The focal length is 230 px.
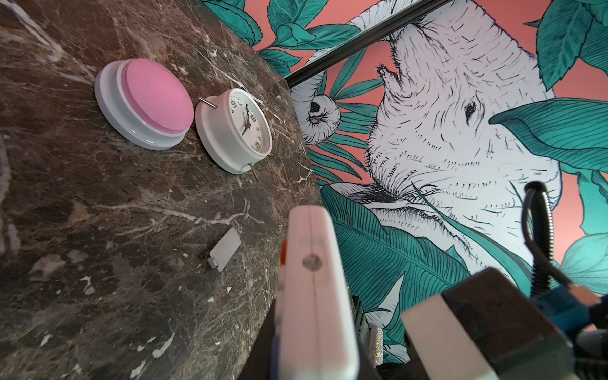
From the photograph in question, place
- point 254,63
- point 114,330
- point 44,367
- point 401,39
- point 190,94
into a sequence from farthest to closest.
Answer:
1. point 401,39
2. point 254,63
3. point 190,94
4. point 114,330
5. point 44,367

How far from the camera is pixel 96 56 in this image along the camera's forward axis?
0.208m

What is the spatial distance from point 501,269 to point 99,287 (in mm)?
827

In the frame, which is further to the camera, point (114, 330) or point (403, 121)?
point (403, 121)

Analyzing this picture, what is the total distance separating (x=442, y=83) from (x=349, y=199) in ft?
1.386

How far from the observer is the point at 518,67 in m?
0.583

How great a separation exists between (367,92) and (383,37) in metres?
0.163

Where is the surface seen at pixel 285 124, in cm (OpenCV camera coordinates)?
(-5.0, -16.8, 61.4)

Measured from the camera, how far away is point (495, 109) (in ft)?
1.982

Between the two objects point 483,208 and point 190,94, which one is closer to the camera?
point 190,94

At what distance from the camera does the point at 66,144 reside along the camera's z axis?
173 mm

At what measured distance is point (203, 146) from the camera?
0.983 ft

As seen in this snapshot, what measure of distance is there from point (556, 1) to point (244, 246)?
911 mm

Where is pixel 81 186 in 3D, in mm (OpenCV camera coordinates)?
(-169, -2, 175)

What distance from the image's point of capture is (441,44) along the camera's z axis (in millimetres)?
645

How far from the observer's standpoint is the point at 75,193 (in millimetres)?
170

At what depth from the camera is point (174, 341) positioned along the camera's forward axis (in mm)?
207

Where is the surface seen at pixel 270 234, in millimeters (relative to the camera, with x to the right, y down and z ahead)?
(-57, 70, 392)

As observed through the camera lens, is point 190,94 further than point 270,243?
No

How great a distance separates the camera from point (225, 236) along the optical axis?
289 mm

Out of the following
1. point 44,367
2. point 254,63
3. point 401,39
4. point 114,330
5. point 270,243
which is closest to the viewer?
point 44,367

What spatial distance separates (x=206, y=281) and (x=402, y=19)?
2.653ft

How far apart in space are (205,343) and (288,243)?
0.216 m
